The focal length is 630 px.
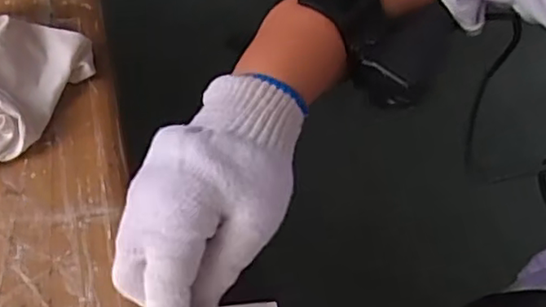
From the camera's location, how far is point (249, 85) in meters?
0.332

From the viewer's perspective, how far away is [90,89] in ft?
1.423

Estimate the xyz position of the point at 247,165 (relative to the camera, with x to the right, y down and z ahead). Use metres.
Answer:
(-0.013, 0.006, 0.304)

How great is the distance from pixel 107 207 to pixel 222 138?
0.366 feet

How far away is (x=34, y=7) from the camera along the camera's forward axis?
0.478 metres

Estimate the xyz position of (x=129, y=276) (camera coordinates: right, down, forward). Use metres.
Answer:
(-0.069, 0.059, 0.300)

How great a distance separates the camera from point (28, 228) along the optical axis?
36.4 cm

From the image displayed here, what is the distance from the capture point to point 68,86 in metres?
0.431

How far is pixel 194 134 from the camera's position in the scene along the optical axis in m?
0.309

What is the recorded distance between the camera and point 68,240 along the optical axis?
36.2 cm

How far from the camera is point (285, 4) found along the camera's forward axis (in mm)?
369

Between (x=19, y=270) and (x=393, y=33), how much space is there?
0.835ft

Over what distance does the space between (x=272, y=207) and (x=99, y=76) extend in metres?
0.198

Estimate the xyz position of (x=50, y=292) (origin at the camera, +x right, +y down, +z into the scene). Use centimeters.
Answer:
(-12.4, 7.8, 34.2)

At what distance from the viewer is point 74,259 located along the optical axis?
354 mm

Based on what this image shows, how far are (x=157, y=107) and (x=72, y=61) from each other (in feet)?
4.273

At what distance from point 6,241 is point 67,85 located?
0.126 m

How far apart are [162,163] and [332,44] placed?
0.398 feet
